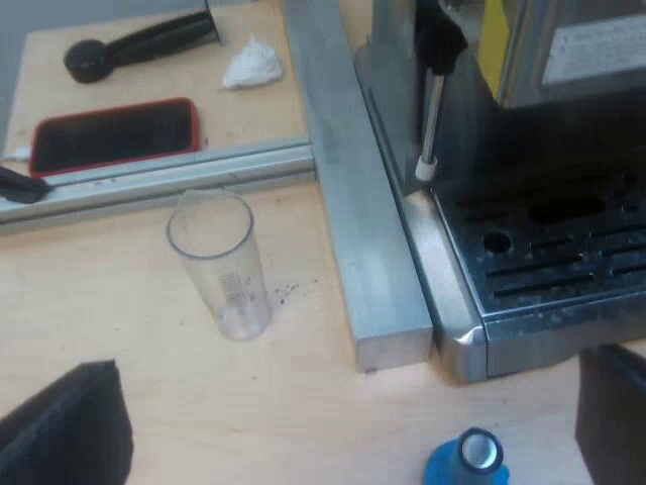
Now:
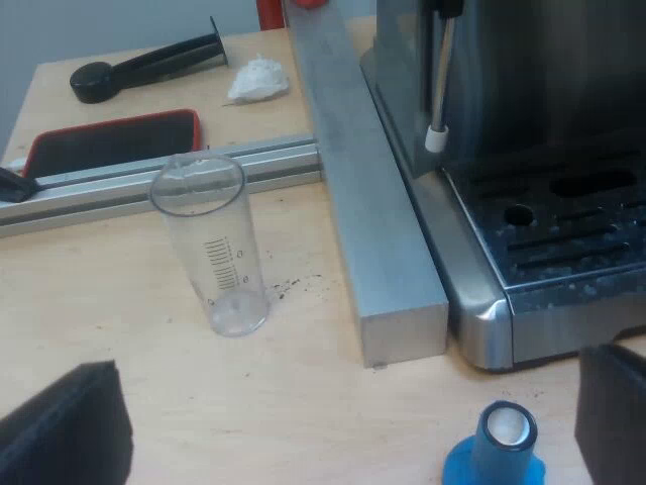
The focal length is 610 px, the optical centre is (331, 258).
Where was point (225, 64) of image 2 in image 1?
[217, 40]
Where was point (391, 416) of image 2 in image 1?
[380, 419]
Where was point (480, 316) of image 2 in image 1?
[460, 340]
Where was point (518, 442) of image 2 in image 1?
[487, 465]
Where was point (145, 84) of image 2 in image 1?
[139, 63]
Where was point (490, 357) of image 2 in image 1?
[467, 372]
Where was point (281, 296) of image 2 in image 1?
[281, 301]
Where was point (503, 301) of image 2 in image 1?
[480, 328]
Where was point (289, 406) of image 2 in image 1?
[291, 409]
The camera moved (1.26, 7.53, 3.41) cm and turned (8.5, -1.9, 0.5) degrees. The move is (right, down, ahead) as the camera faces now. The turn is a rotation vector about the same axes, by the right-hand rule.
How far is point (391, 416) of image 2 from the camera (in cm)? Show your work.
In image 1: (380, 419)
Lens distortion: small
Corrected for the turn = (380, 419) rotated by (-8.5, 1.9, -0.5) degrees = (405, 521)
Disparity in y = 521 - 416 = 105 px
Pixels from centre = 521 - 258 = 263 px
Depth = (focal length * move down - pixels from centre * move ahead) / disparity = (610 * 7.53 - 263 * 3.41) / 105 = (4593.3 - 896.83) / 105 = 3696.47 / 105 = 35.2 cm
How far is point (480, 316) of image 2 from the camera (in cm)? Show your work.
In image 1: (460, 340)
Lens distortion: small
Corrected for the turn = (460, 340) rotated by (-8.5, 1.9, -0.5) degrees = (487, 434)
Disparity in y = 434 - 316 = 118 px
Pixels from centre = 434 - 258 = 176 px
Depth = (focal length * move down - pixels from centre * move ahead) / disparity = (610 * 7.53 - 176 * 3.41) / 118 = (4593.3 - 600.16) / 118 = 3993.14 / 118 = 33.8 cm
